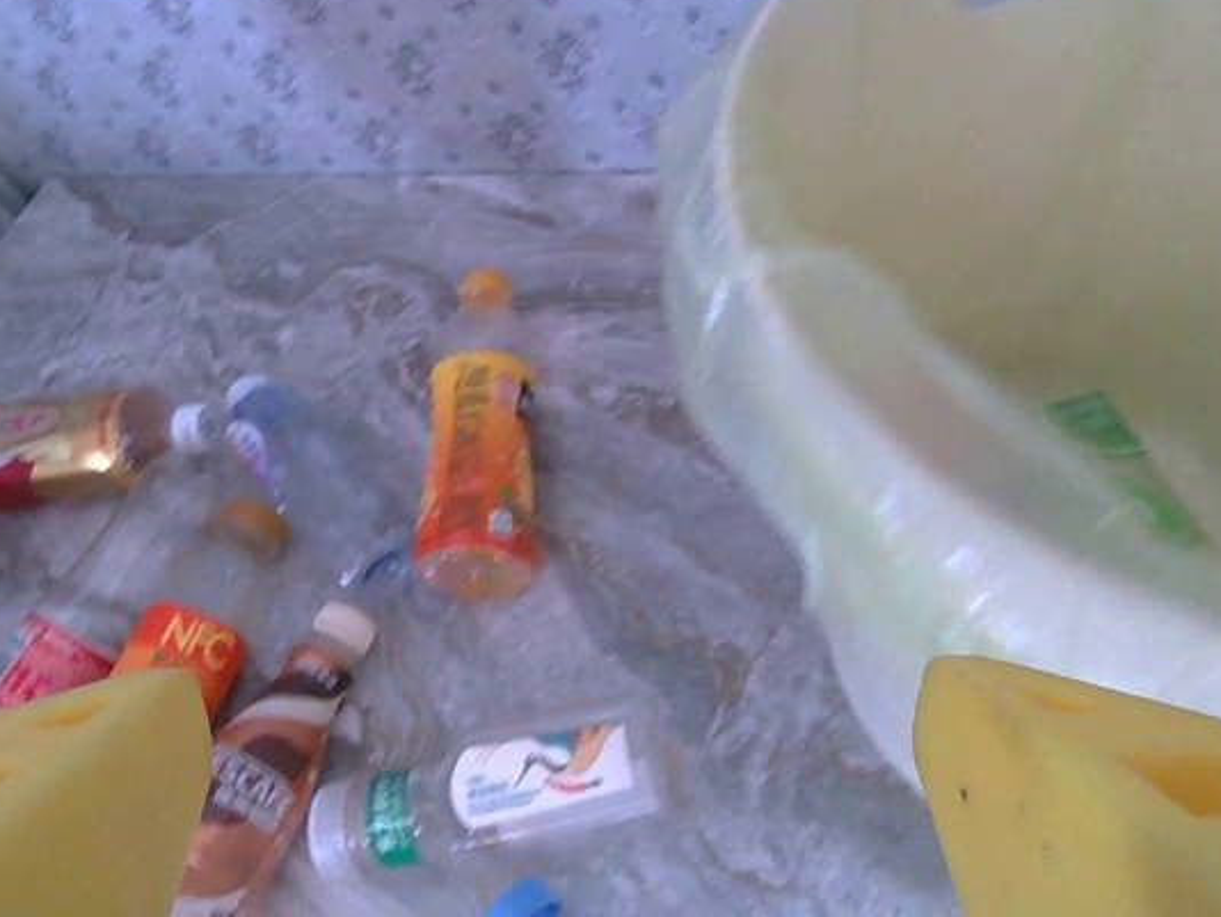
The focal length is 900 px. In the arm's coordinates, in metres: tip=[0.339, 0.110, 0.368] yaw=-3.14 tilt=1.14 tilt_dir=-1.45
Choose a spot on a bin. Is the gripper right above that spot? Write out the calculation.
Bin: pixel (915, 460)
Spot straight below the gripper: below the picture
Error right in the picture ≈ 0.051 m
Error up in the picture ≈ 0.051 m
Picture right, in the arm's axes = (cos(yaw), sin(yaw)) = (cos(-3.14), sin(-3.14)) = (-1.000, -0.002)
Picture up, in the arm's axes = (-sin(yaw), cos(yaw)) = (0.002, -1.000)
Move = error right × picture right + error up × picture up = 0.051 × (-1.000, -0.002) + 0.051 × (0.002, -1.000) = (-0.051, -0.051) m
Goal = tip + move = (0.339, 0.110) + (-0.051, -0.051) = (0.288, 0.059) m
Length of the move = √((-0.051)² + (-0.051)²) = 0.072 m
Lined up (within 0.02 m)? 0.072 ≥ 0.02, so no
